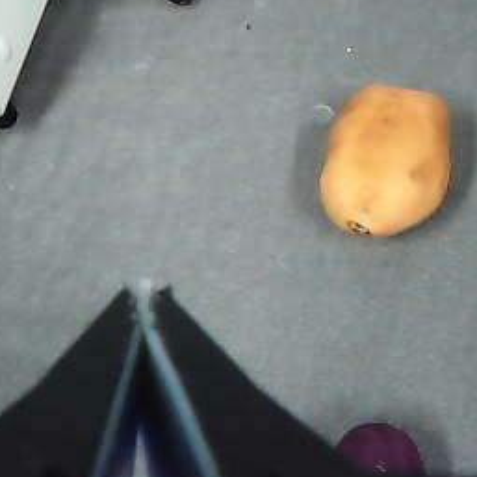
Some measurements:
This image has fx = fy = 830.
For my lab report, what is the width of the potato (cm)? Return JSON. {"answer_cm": 6.2}
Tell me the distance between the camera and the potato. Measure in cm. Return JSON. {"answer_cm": 41.9}
